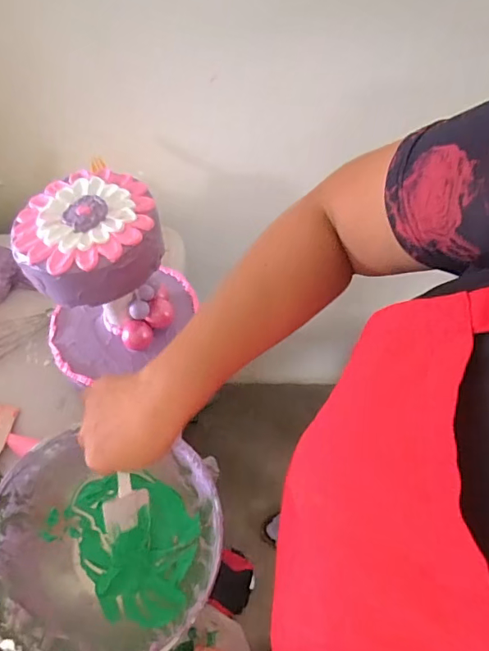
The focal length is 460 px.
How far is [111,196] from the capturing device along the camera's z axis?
1.567ft

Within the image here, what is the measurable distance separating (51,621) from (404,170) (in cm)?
51.6

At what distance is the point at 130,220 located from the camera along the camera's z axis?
0.459 metres

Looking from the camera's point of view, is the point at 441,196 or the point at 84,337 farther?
the point at 84,337

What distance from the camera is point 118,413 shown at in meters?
0.360

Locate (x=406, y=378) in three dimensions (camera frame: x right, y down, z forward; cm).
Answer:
(8.1, 2.8, 24.9)

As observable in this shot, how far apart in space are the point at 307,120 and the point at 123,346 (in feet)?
1.570

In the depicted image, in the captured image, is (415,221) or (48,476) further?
(48,476)

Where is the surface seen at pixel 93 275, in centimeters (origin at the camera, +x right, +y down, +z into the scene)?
(-14.9, -4.8, 43.6)

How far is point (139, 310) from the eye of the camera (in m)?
0.559

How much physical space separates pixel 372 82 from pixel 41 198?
20.03 inches

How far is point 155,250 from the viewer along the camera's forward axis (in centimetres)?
47.3

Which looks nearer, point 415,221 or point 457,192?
point 457,192

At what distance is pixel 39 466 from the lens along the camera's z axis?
506 millimetres

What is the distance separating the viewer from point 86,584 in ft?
1.627

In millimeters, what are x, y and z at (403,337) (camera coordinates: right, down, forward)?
(82, 7, 257)

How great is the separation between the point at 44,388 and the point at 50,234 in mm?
292

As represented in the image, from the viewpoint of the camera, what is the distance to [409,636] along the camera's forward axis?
214 mm

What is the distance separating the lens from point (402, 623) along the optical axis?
0.719 feet

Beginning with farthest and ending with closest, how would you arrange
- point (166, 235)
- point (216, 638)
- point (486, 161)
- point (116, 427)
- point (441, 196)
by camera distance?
point (166, 235), point (216, 638), point (116, 427), point (441, 196), point (486, 161)

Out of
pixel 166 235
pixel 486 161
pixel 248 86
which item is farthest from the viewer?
pixel 166 235

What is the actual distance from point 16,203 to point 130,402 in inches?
27.43

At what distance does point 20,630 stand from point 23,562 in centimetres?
6.9
